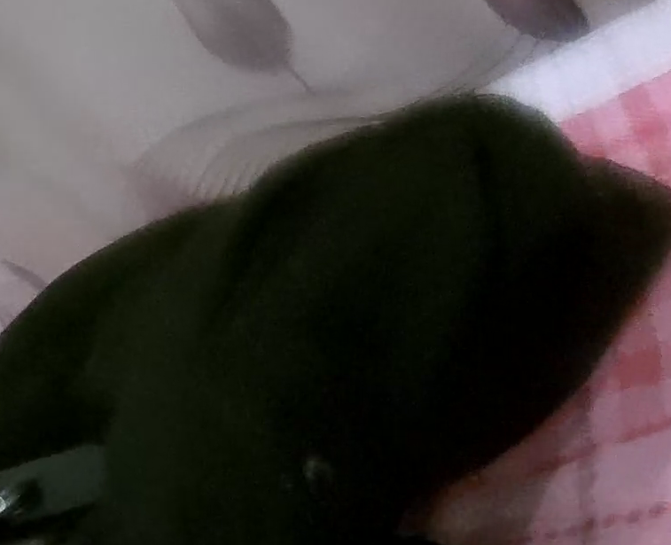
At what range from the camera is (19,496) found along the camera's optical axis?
0.548ft

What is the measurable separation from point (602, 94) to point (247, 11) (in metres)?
0.195

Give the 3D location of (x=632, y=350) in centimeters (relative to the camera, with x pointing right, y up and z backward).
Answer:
(7.7, -1.8, -15.6)

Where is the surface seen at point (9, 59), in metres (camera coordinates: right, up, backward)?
(-0.208, 0.148, -0.382)

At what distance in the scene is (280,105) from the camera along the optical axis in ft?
1.256

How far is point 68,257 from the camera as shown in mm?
471

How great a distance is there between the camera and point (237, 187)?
1.398 ft

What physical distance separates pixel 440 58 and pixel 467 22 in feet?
0.085

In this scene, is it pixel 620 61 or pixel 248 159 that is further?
pixel 248 159

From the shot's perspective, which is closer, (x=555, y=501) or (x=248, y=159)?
(x=555, y=501)

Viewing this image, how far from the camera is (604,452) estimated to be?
5.52 inches

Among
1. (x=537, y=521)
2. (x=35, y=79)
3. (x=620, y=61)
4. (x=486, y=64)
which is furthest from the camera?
(x=35, y=79)

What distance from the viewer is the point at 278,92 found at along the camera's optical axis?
1.234 ft

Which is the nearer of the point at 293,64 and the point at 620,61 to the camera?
the point at 620,61

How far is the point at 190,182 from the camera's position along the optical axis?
430 mm

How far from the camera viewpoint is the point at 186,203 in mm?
441

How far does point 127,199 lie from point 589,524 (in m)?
0.393

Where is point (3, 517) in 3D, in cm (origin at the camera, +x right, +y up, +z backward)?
(-9.6, -7.1, -16.5)

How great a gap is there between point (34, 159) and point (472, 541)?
1.313 ft

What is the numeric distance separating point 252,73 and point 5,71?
171 millimetres

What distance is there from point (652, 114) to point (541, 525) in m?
0.158

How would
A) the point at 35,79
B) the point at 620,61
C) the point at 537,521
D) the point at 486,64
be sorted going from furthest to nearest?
the point at 35,79 > the point at 486,64 > the point at 620,61 > the point at 537,521

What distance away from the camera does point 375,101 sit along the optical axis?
14.48 inches
